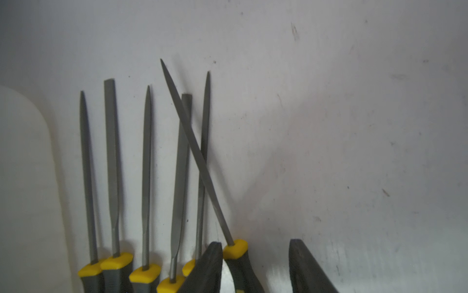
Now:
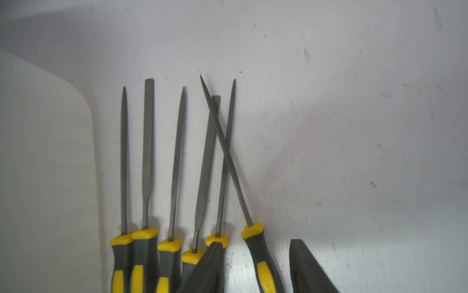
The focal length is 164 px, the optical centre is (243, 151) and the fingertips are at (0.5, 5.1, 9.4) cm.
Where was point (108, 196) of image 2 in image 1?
[75, 219]
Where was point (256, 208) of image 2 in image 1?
[241, 226]
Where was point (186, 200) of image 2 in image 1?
[161, 219]
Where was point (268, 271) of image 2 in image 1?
out of view
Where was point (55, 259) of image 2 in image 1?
out of view
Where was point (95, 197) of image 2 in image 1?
[59, 222]
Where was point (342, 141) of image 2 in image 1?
[344, 140]
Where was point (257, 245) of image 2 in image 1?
[241, 266]
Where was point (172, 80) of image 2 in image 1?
[135, 79]
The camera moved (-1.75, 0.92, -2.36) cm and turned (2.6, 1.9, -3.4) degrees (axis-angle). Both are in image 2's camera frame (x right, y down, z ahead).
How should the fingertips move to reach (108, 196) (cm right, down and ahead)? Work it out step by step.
In image 1: (75, 219)
Lens distortion: small
Without the rotation = (75, 219) rotated by (-2.6, -1.9, 3.4) degrees = (56, 220)
Parallax in x = 56 − 108 = -52 px
Pixels from centre = 56 − 243 = -187 px
Depth = (focal length × move right − pixels from centre × move ahead) ÷ parallax = (164 × (-1.75) − (-187) × (-2.36)) ÷ (-52) = (-287 − 441.32) ÷ (-52) = -728.32 ÷ (-52) = 14.0 cm
Right of the camera ≈ -11.6 cm
Down from the camera ≈ 3.6 cm
Offset = (right, down, depth) − fingertips = (-11.6, 3.6, 14.0) − (0.5, 5.1, 9.4) = (-12.1, -1.5, 4.6) cm
Between the fingers? no
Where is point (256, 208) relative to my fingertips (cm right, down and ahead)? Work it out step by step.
In image 1: (241, 226)
Lens distortion: small
Without the rotation = (241, 226) rotated by (-2.6, -1.9, 3.4) degrees = (231, 235)
Parallax in y = 235 − 208 = 27 px
Pixels from centre = 235 − 151 = 84 px
Depth = (focal length × move down − pixels from centre × move ahead) ÷ parallax = (164 × 0.92 − 84 × (-2.36)) ÷ 27 = (150.88 − (-198.24)) ÷ 27 = 349.12 ÷ 27 = 12.9 cm
Right of the camera ≈ 1.0 cm
Down from the camera ≈ 4.1 cm
Offset = (right, down, depth) − fingertips = (1.0, 4.1, 12.9) − (0.5, 5.1, 9.4) = (0.5, -1.0, 3.5) cm
Between the fingers? no
